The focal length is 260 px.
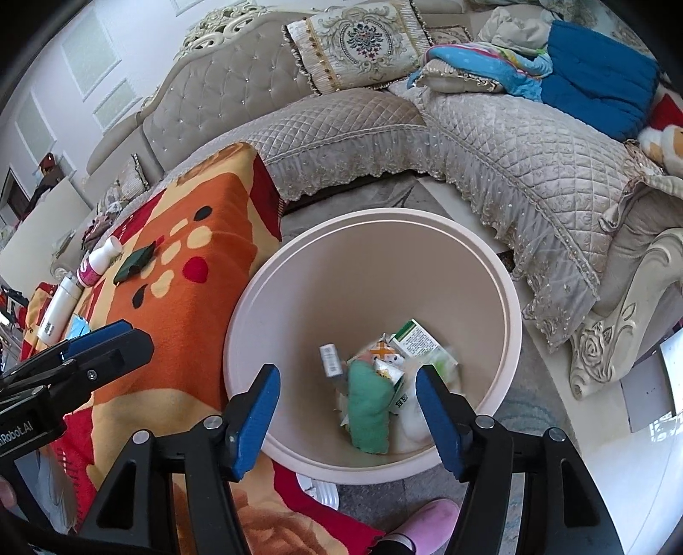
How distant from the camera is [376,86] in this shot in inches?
39.30

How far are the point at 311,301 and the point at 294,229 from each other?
74.6 cm

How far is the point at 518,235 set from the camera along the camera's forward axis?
0.49m

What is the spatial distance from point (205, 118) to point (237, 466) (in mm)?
1696

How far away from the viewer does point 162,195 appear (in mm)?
439

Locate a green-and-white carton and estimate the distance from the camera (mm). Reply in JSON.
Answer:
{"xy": [416, 339], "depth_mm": 390}

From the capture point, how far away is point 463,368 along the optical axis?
1.118 ft

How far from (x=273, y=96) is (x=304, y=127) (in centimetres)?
57.4

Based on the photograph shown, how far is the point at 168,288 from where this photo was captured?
198 mm

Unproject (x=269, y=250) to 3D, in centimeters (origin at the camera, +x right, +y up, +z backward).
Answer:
(-10.7, 7.7, -36.5)

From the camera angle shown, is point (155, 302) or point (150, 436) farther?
point (155, 302)

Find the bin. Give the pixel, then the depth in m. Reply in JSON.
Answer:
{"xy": [510, 299], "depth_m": 0.171}

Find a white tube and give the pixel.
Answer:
(59, 308)

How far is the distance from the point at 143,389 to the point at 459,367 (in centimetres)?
38.6

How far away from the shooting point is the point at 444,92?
0.62m

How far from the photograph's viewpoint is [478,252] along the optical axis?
208 millimetres

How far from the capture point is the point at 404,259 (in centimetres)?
30.7

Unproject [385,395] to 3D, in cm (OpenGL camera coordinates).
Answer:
(5.3, -11.8, -32.0)

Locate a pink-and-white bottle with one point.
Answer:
(98,263)

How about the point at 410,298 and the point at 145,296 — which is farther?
the point at 410,298

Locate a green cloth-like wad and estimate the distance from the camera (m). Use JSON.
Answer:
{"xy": [369, 405], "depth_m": 0.321}

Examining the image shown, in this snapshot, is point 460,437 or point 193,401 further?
point 193,401
